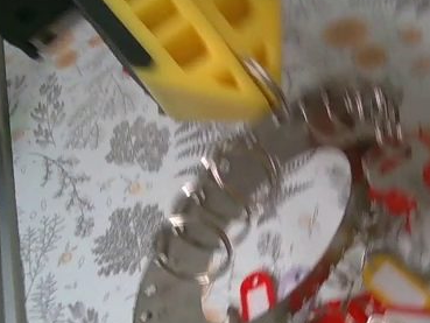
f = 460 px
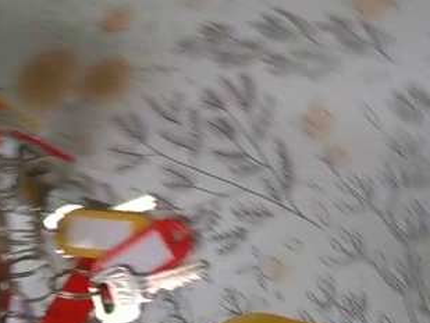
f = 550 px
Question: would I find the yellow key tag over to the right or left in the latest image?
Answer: left

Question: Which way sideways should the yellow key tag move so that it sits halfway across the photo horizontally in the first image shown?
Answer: left

